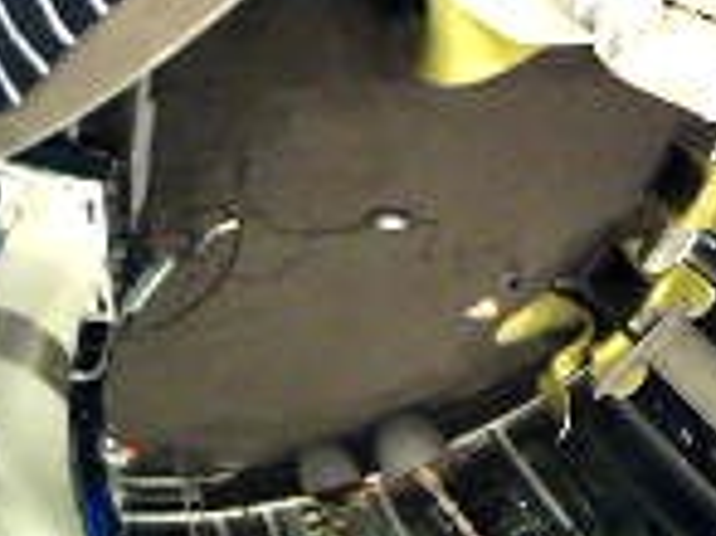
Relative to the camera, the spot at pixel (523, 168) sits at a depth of 146 centimeters.
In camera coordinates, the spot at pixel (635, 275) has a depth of 249 centimeters.
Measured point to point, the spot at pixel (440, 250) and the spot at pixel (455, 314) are 60 centimeters apart.
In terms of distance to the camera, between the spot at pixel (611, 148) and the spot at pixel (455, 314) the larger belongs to the spot at pixel (455, 314).
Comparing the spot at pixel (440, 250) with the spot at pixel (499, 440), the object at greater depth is the spot at pixel (499, 440).
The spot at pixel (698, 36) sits 24 centimeters from the camera.
